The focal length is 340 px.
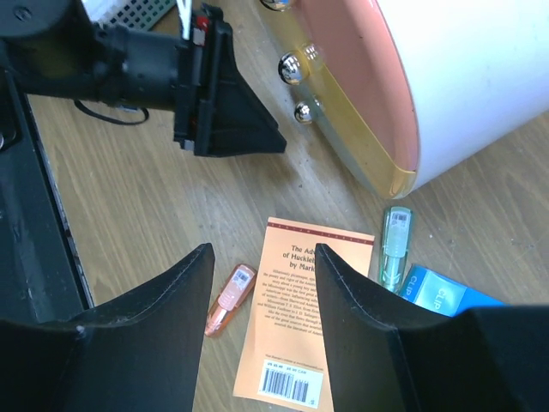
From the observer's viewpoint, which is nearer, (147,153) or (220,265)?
(220,265)

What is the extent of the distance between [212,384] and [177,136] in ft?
0.86

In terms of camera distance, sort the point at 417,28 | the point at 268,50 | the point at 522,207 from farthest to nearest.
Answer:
1. the point at 268,50
2. the point at 522,207
3. the point at 417,28

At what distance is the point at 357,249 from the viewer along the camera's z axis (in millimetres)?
325

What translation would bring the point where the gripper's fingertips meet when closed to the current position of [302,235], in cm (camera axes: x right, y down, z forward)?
(3.1, 0.8, 18.6)

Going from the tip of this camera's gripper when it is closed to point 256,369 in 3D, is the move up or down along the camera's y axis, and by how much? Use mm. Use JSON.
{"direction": "down", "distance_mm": 137}

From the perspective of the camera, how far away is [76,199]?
424 millimetres

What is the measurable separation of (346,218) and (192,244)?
0.17 m

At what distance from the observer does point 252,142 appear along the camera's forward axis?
295 millimetres

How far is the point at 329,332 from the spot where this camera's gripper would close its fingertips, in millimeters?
51

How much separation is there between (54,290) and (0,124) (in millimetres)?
244

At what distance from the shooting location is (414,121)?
143mm

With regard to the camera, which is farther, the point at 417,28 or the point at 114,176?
the point at 114,176

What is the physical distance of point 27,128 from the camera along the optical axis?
454 millimetres

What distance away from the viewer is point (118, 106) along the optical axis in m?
0.26

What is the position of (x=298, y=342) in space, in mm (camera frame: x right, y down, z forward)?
(20, 129, 324)

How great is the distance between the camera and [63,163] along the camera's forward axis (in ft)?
1.43

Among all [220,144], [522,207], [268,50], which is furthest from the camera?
[268,50]

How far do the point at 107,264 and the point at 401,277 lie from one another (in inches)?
13.16

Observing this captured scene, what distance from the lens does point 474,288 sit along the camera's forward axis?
0.32 meters

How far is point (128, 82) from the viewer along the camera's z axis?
24.2 centimetres

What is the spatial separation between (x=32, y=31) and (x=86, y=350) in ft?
0.66

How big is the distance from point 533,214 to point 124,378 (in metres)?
0.37

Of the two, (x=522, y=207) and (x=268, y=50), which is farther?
(x=268, y=50)

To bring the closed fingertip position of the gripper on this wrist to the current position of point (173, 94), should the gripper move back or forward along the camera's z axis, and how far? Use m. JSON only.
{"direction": "forward", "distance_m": 0.104}

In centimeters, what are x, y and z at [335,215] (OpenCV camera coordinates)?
(6.2, 0.8, 35.4)

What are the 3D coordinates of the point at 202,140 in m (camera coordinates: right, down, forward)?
(-0.059, -0.053, 0.265)
